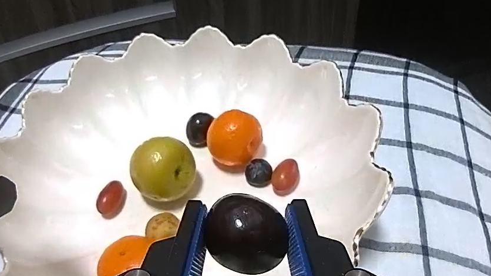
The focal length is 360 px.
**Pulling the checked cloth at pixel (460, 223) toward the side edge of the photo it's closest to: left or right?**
right

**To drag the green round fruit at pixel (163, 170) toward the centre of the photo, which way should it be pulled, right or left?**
right

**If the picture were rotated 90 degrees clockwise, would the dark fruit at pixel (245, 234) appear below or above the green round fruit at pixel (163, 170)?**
below

